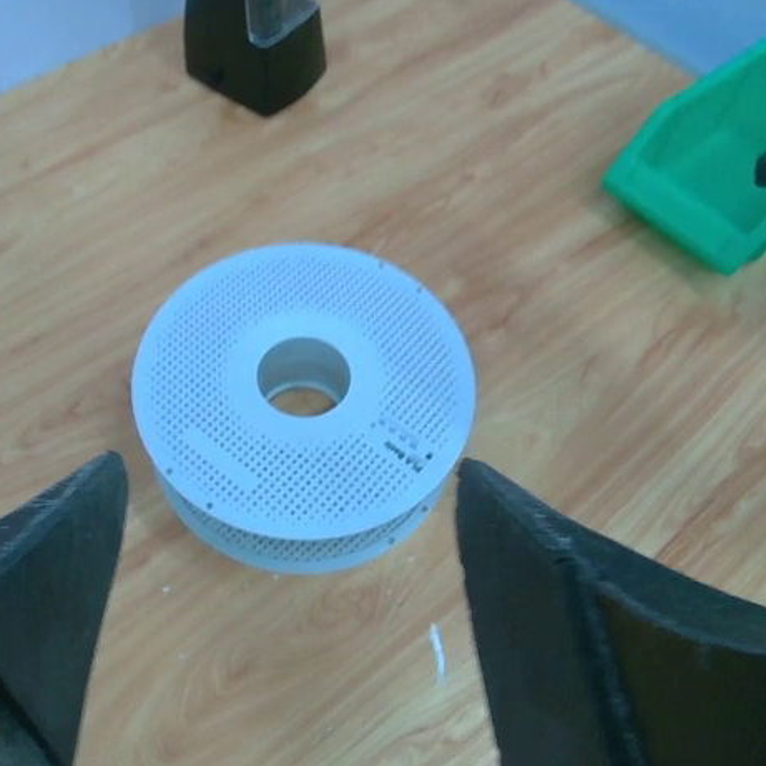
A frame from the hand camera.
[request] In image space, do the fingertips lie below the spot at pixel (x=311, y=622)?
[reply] No.
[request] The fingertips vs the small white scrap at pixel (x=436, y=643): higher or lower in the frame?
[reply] Higher.
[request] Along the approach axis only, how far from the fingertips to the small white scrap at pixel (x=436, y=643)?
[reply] 6.4 cm.
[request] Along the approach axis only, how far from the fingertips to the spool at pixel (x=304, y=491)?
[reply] 11.9 cm.
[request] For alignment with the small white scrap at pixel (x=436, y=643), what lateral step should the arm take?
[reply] Right by 8.2 cm.
